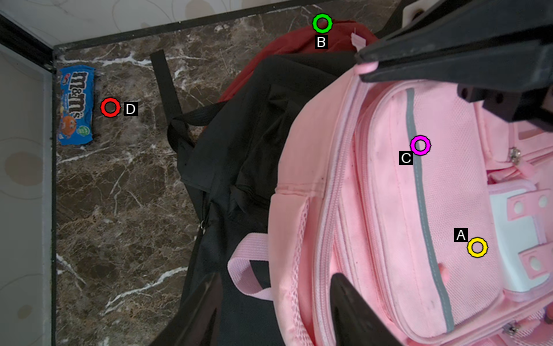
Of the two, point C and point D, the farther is point D.
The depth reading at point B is 12.2 inches.
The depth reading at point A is 7.0 inches.
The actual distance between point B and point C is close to 10.1 inches.
